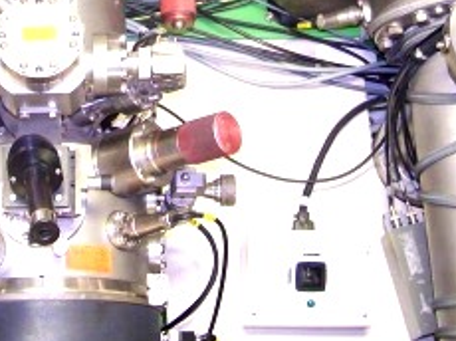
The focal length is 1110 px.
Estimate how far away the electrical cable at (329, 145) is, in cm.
176.7
